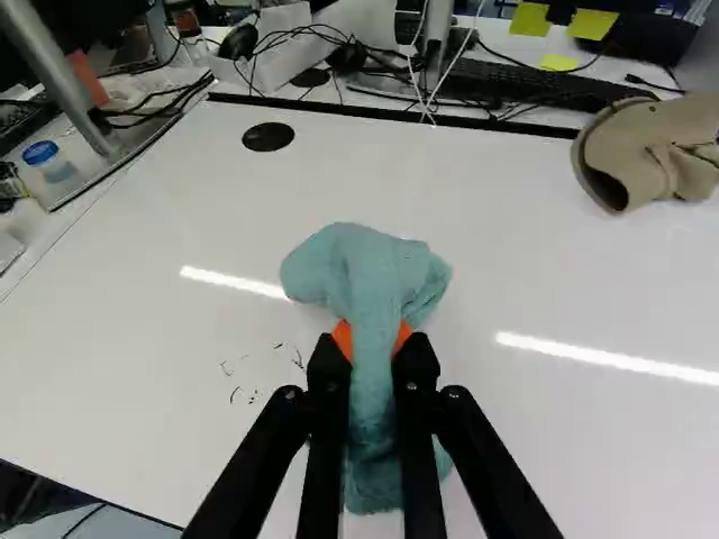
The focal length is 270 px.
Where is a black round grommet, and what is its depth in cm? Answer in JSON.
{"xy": [267, 137], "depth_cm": 46.4}
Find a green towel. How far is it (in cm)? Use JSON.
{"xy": [365, 275], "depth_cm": 14.3}
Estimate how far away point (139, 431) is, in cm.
23.0
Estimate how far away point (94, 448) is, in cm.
22.2
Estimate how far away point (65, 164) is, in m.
0.493
